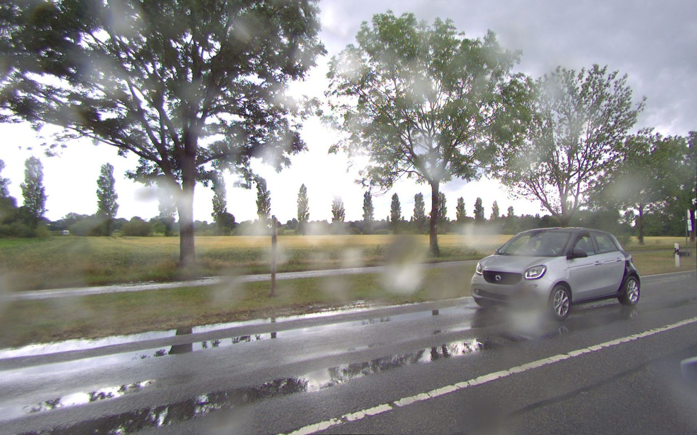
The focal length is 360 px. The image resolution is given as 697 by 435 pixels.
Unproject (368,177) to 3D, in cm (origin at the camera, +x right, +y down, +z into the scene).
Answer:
(117, -279, 2413)

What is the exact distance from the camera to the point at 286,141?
1460 cm

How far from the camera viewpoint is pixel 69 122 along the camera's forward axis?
12.6m

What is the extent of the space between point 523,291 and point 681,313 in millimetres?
2591

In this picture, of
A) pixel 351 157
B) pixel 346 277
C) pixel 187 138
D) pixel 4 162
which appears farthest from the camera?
pixel 4 162

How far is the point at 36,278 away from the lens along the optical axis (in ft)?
34.3

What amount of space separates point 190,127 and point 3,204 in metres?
39.5

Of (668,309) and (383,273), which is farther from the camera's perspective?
(383,273)

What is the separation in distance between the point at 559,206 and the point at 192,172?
28179mm

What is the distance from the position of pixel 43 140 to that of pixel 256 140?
765 cm

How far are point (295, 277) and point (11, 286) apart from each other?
7782 mm

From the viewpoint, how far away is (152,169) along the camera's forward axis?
44.8 feet

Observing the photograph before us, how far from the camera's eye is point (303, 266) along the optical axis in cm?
1485

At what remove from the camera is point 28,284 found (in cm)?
1005

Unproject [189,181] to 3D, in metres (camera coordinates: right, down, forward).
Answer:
(-6.18, -1.42, 13.65)

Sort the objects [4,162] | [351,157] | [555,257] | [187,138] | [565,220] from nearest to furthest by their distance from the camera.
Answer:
[555,257] < [187,138] < [351,157] < [565,220] < [4,162]

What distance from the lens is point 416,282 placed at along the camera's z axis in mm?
10172

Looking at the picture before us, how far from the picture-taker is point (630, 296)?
24.5ft

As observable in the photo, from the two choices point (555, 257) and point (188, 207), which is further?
point (188, 207)

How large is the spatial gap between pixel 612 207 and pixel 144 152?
39896 mm

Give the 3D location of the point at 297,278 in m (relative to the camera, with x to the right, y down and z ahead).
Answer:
(-1.57, 1.65, 10.44)

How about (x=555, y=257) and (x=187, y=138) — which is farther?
(x=187, y=138)

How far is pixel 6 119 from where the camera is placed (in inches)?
475
